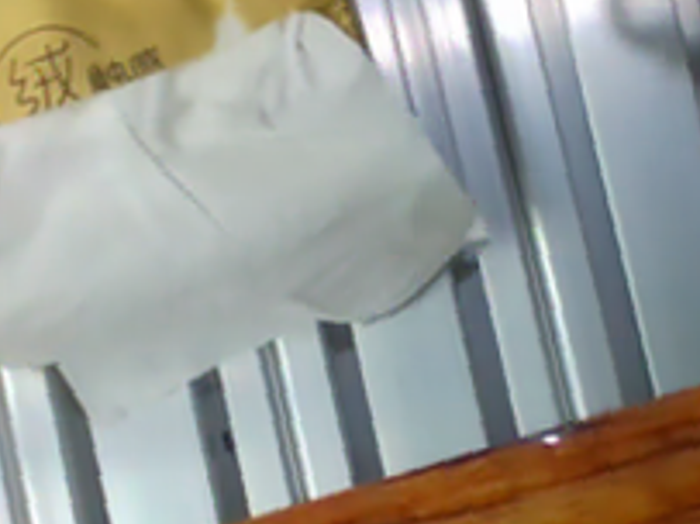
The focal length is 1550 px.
Question: What depth would a depth sensor at the camera report for the yellow pack @ (60,25)?
Answer: about 0.397 meters

Question: Please report the distance between the lens and the spot at pixel (136,267).
Answer: about 0.395 meters

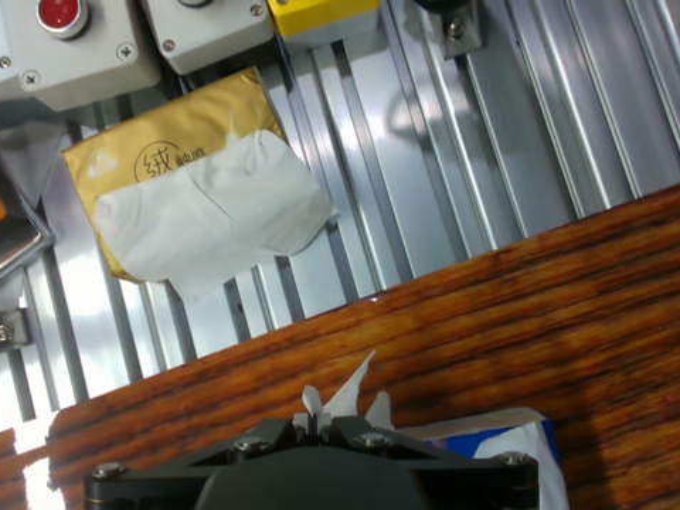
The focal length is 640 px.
Question: What depth would a depth sensor at the camera report for the bulky white paper wad @ (213,210)?
Answer: about 0.388 meters

Question: Please report the distance between the lens and the yellow packet @ (172,156).
Answer: about 0.389 meters

